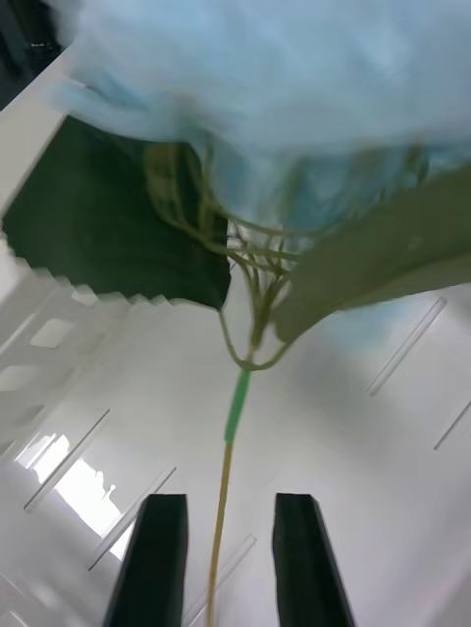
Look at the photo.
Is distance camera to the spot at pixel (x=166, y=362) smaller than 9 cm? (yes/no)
No.

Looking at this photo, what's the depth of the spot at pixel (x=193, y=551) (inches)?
8.5

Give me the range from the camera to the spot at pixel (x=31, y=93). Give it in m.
0.252

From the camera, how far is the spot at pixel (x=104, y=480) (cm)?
22.0

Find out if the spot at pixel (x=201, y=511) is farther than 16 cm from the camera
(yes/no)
Yes.

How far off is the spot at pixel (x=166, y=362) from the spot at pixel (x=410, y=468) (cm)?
15.4

